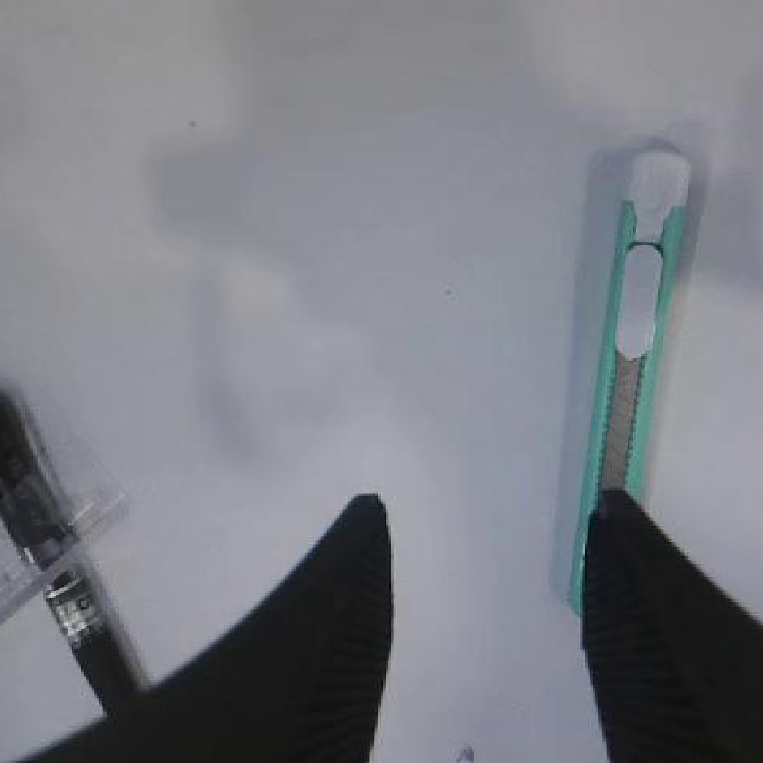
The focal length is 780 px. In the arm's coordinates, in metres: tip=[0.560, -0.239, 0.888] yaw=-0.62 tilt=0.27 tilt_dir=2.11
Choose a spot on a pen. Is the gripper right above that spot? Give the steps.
Pen: pixel (42, 549)
Going straight down, the gripper lands at: (560, 341)
Gap right in the picture ≈ -0.158 m
Gap up in the picture ≈ -0.073 m
Picture right, in the arm's axes = (cos(yaw), sin(yaw)) = (cos(-0.62), sin(-0.62)) = (0.814, -0.581)
Picture up, in the arm's axes = (-sin(yaw), cos(yaw)) = (0.581, 0.814)
Move = gap right × picture right + gap up × picture up = -0.158 × (0.814, -0.581) + (-0.073) × (0.581, 0.814) = (-0.171, 0.032) m
New position = tip + move = (0.560, -0.239) + (-0.171, 0.032) = (0.389, -0.207) m
Distance to move = √((-0.171)² + 0.032²) = 0.174 m
Lined up (within 0.02 m)? 0.174 ≥ 0.02, so no
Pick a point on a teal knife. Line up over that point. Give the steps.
Teal knife: pixel (633, 377)
Going straight down, the gripper lands at: (560, 341)
Gap right in the picture ≈ 0.020 m
Gap up in the picture ≈ -0.005 m
Picture right, in the arm's axes = (cos(yaw), sin(yaw)) = (cos(-0.62), sin(-0.62)) = (0.814, -0.581)
Picture up, in the arm's axes = (-sin(yaw), cos(yaw)) = (0.581, 0.814)
Move = gap right × picture right + gap up × picture up = 0.020 × (0.814, -0.581) + (-0.005) × (0.581, 0.814) = (0.013, -0.016) m
New position = tip + move = (0.560, -0.239) + (0.013, -0.016) = (0.573, -0.255) m
Distance to move = √(0.013² + (-0.016)²) = 0.021 m
Lined up before the move (within 0.02 m)? 0.021 ≥ 0.02, so no
